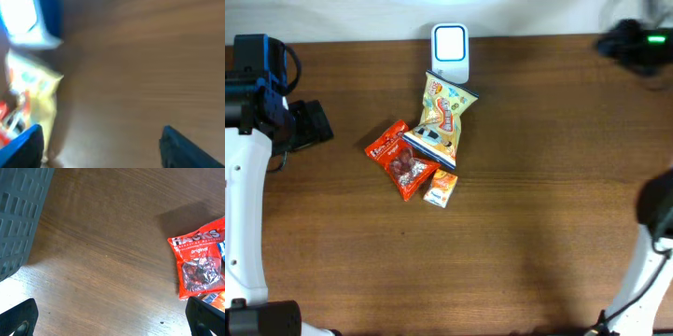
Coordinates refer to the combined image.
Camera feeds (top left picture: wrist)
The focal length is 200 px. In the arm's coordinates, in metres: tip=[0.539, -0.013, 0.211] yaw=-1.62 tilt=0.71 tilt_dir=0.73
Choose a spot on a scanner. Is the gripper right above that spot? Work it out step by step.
Scanner: pixel (20, 7)
Going straight down, the gripper lands at: (180, 95)
Error right in the image ≈ -0.257 m
Error up in the image ≈ 0.152 m
Image right, in the arm's axes = (cos(yaw), sin(yaw)) = (cos(-1.62), sin(-1.62)) = (-0.049, -0.999)
Image up, in the arm's axes = (-sin(yaw), cos(yaw)) = (0.999, -0.049)
Move = error right · image right + error up · image up = -0.257 · (-0.049, -0.999) + 0.152 · (0.999, -0.049) = (0.164, 0.249) m
Target = tip + move = (0.539, -0.013) + (0.164, 0.249) = (0.703, 0.236) m
Distance to move = √(0.164² + 0.249²) = 0.298 m
Lined up (within 0.02 m)? 0.298 ≥ 0.02, so no
